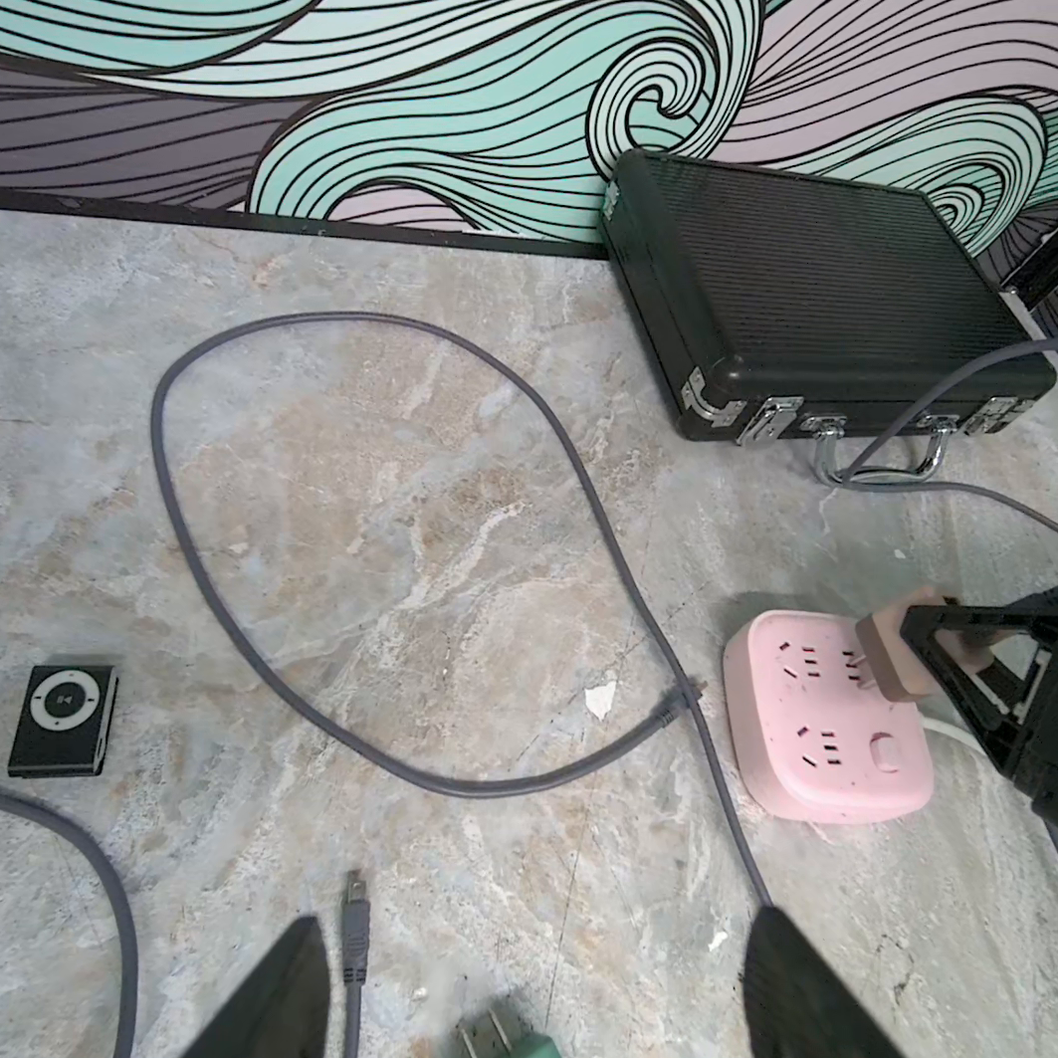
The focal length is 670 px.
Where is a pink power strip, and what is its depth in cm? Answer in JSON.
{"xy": [832, 748], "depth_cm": 32.8}
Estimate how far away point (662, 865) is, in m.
0.31
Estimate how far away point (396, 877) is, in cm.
27.8
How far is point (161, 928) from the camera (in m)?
0.25
